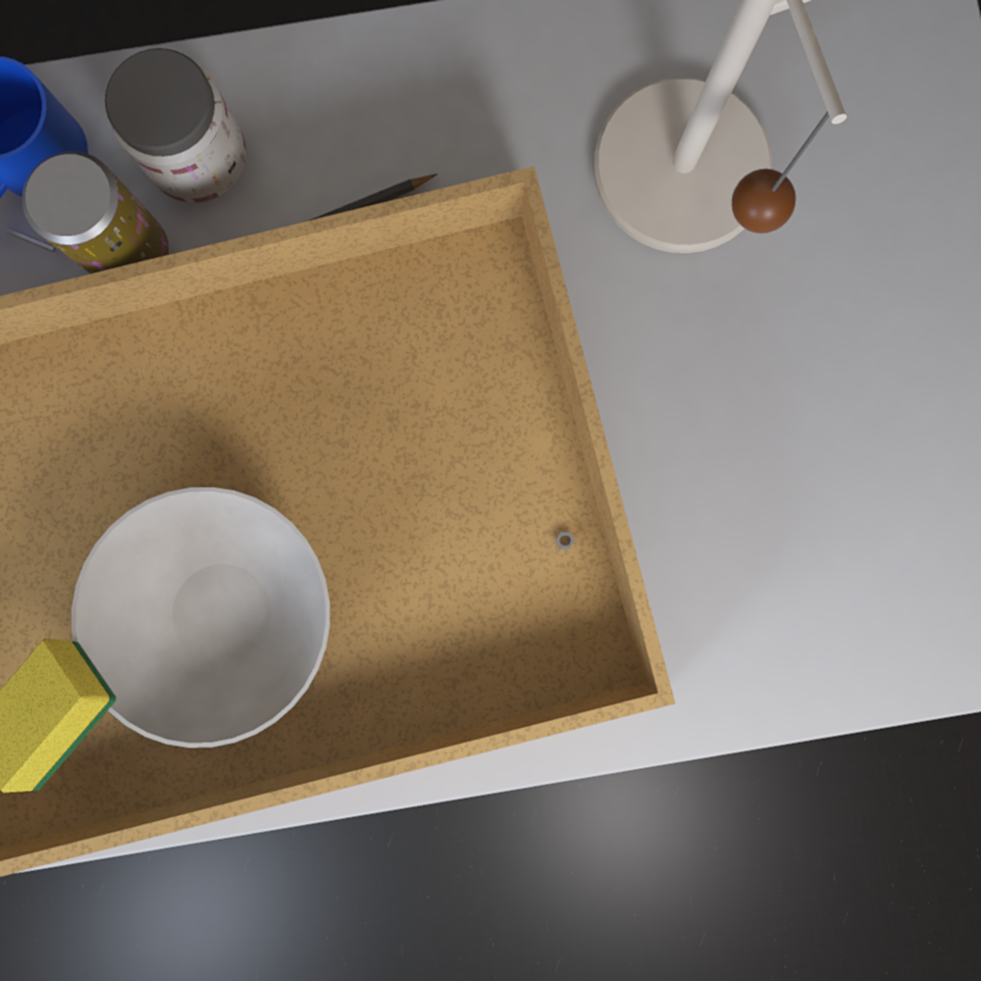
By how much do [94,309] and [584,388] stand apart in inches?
14.99

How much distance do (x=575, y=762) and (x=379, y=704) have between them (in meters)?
0.16

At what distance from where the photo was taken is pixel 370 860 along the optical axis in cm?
138.0

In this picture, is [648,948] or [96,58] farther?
[648,948]

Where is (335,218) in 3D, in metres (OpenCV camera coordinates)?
(-0.112, -0.198, 0.760)

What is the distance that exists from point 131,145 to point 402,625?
1.317ft

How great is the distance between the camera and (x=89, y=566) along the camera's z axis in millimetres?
751

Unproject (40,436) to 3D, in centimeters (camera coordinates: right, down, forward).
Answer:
(-35.3, -4.3, 81.9)

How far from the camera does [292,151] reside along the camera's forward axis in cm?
84.2

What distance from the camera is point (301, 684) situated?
2.466ft

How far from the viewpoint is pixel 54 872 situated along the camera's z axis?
54.29 inches

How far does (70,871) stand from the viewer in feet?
4.53

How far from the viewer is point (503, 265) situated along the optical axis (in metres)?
0.83

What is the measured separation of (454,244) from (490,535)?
0.765ft

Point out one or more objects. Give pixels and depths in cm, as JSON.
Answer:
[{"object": "sponge", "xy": [48, 712], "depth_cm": 69.9}, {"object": "jar", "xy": [175, 125], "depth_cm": 73.9}]

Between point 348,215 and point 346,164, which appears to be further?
point 346,164

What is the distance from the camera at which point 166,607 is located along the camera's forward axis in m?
0.80

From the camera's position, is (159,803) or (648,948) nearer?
(159,803)
